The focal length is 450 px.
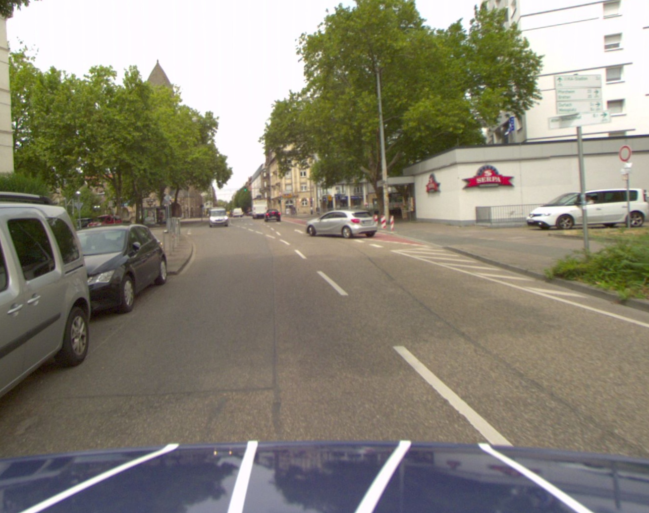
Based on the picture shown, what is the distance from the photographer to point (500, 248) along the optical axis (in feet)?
57.3

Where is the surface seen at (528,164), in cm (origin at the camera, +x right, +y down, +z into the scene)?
(1083, -510, 2640)

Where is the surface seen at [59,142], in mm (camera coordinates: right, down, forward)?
(-24214, -10290, 37077)

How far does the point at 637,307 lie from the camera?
24.7 ft

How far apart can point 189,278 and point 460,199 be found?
19.0 meters

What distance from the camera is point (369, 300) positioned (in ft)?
29.2

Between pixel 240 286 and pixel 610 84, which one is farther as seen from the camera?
pixel 610 84

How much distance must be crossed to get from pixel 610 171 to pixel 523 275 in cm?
1940

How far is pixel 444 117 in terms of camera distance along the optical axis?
3248 cm

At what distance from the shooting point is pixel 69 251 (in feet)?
15.5

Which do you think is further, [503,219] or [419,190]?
[419,190]

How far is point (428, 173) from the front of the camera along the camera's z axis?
103 ft

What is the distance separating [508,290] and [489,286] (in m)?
0.54

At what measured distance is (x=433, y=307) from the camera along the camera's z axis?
840cm

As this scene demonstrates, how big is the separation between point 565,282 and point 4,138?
1337 inches

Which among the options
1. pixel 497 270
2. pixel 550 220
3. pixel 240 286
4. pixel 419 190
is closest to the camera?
pixel 240 286

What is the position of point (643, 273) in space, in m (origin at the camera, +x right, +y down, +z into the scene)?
(5.09, 0.22, 8.36)

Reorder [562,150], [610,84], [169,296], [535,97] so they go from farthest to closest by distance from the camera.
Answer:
[610,84], [535,97], [562,150], [169,296]

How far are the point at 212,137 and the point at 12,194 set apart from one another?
53668 millimetres

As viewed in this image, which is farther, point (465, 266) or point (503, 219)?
point (503, 219)

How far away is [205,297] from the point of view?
28.6ft

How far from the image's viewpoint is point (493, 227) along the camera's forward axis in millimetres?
26572

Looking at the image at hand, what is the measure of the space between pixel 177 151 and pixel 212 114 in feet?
68.3
